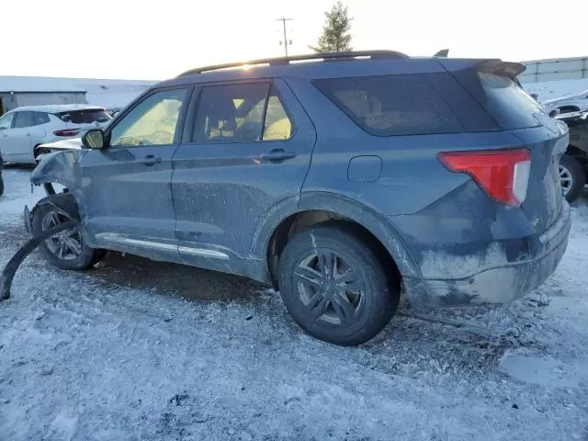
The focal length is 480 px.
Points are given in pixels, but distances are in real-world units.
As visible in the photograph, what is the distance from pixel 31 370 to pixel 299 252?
1878mm

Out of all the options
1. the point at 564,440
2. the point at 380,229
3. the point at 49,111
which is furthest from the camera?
the point at 49,111

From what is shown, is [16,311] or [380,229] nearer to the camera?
[380,229]

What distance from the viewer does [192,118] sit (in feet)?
12.2

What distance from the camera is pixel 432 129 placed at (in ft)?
9.02

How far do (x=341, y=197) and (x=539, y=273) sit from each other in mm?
1217

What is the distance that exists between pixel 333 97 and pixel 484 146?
988 millimetres

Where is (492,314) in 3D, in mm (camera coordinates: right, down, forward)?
(1497, 709, 3588)

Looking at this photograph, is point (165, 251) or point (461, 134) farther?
point (165, 251)

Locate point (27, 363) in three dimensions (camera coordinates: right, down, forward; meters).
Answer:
(-1.75, 0.94, 3.13)

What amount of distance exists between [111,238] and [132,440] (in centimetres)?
232

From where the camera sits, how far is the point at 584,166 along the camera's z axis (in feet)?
21.5

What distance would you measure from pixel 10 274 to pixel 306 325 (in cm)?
281

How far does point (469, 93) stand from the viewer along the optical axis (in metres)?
2.75

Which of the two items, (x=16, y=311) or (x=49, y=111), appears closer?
(x=16, y=311)

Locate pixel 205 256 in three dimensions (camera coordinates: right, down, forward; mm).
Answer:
(-693, 284, 3727)

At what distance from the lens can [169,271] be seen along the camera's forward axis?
4.88 meters

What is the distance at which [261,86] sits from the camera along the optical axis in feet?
11.1

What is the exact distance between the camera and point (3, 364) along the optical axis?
3129 mm

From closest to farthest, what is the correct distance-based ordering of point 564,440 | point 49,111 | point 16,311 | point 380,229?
point 564,440, point 380,229, point 16,311, point 49,111

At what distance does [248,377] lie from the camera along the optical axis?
2918 millimetres

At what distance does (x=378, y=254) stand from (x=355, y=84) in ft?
3.56

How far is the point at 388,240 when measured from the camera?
9.29ft
